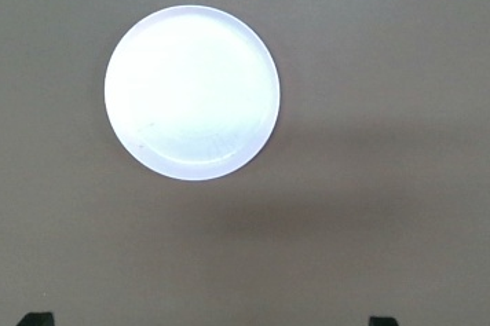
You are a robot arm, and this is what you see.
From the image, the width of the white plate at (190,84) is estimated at 18.5 centimetres.
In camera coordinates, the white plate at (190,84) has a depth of 56.7 centimetres.
